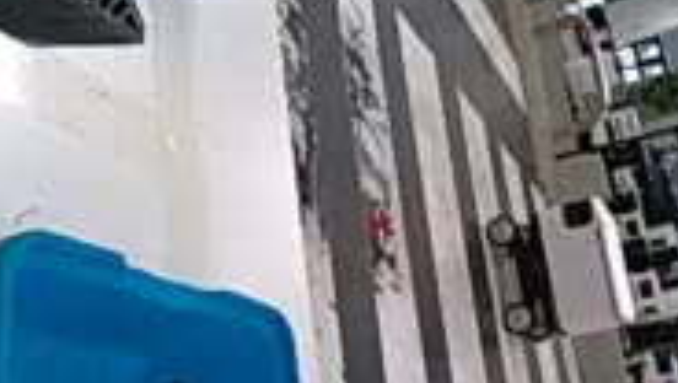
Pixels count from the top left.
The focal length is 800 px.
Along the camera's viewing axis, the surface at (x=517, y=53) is 723 cm out.
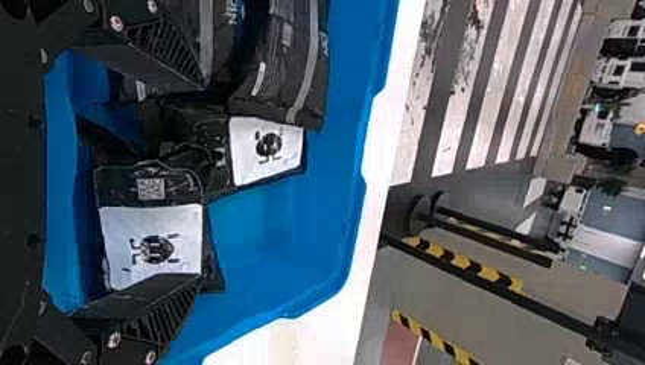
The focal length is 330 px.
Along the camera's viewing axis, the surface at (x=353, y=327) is 55 cm out.
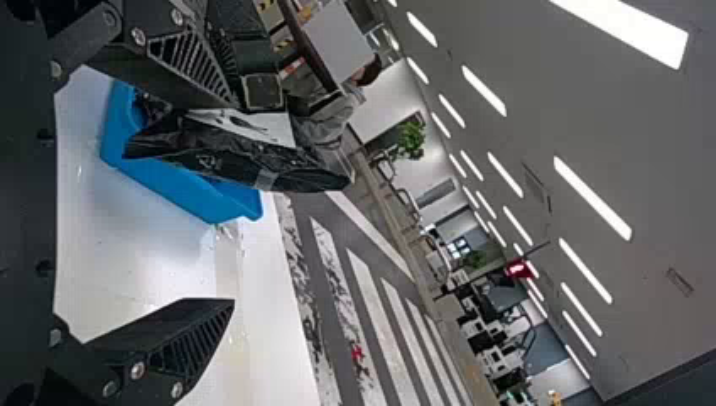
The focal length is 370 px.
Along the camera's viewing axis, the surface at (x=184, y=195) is 49 cm out.
